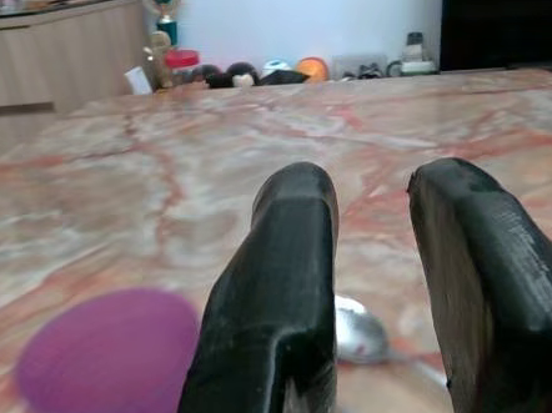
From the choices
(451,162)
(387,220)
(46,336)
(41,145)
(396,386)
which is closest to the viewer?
(451,162)

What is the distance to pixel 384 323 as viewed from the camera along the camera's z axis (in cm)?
31.7

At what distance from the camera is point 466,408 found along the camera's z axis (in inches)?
2.94

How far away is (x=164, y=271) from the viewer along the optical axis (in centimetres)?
40.1

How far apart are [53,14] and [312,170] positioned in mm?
1089

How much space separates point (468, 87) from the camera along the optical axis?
32.63 inches

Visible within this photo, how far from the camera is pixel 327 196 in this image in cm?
8.7

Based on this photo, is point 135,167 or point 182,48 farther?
point 182,48

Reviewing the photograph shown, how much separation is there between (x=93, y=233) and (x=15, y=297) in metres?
0.095

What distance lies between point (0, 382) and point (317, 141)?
1.443ft

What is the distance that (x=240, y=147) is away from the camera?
2.146 feet

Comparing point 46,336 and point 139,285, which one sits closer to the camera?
point 46,336

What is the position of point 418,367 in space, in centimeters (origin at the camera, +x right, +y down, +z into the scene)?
(8.0, 9.1, 28.1)

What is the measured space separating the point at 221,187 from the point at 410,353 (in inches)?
11.89

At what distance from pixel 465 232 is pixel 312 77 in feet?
4.426

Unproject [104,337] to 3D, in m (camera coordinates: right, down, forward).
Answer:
(-0.078, 0.060, 0.234)

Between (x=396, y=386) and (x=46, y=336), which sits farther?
(x=396, y=386)

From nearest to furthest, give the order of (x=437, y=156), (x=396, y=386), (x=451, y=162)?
(x=451, y=162) < (x=396, y=386) < (x=437, y=156)

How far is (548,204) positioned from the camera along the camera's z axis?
1.432 ft

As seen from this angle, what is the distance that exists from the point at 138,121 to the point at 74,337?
2.097 feet

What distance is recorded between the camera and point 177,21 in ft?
4.825

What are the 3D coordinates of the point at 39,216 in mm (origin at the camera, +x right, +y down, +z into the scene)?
(-240, 10, 523)

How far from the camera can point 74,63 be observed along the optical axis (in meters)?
1.077
